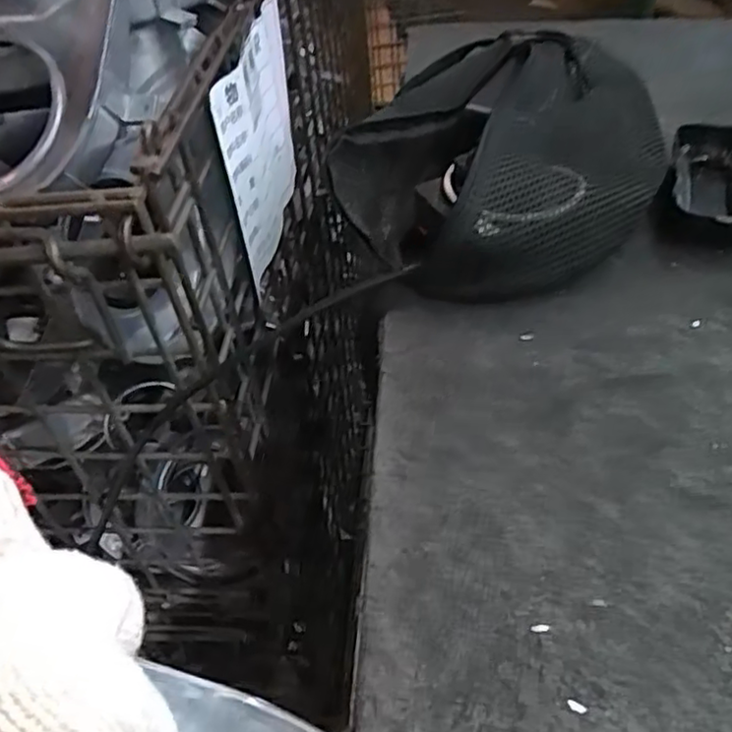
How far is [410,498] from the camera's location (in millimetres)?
301

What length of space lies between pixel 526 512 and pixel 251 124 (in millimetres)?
342

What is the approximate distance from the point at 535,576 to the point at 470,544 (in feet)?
0.093

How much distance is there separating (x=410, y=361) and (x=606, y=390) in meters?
0.098

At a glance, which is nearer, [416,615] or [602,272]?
[416,615]

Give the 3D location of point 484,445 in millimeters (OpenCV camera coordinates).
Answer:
(55, 37, 320)

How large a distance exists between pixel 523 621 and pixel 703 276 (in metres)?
0.229

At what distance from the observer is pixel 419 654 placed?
0.845 ft

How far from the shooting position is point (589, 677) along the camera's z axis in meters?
0.249

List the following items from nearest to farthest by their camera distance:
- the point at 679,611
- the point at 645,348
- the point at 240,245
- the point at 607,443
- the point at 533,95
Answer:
the point at 679,611 < the point at 607,443 < the point at 645,348 < the point at 533,95 < the point at 240,245

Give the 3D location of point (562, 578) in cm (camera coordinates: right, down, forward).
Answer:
(7.9, 8.5, 27.4)

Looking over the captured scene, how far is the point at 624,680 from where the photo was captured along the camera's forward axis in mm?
248

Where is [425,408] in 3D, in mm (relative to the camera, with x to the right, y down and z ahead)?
(29, 21, 333)

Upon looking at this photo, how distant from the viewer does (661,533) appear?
285 mm

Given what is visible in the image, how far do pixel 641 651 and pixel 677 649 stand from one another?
0.013m

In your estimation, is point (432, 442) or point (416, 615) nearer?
point (416, 615)

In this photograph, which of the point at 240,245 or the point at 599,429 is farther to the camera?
the point at 240,245

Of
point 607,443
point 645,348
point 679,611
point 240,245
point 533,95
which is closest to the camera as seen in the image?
point 679,611

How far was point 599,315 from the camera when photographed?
36.8 cm

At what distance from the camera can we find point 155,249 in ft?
1.040

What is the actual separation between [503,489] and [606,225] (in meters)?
0.172

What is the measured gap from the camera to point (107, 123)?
342 millimetres

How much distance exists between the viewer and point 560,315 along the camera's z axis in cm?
37.2
